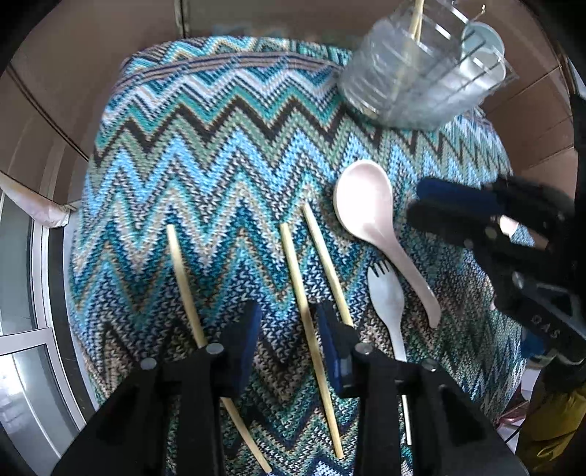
d(the white spork at (386, 304), the point at (444, 192)) = 8.5cm
the point at (184, 193) / the zigzag cloth at (220, 154) distance = 3.6cm
the point at (327, 86) ↔ the point at (216, 283) distance = 19.1cm
the pink spoon at (366, 209) distance to camera = 14.2cm
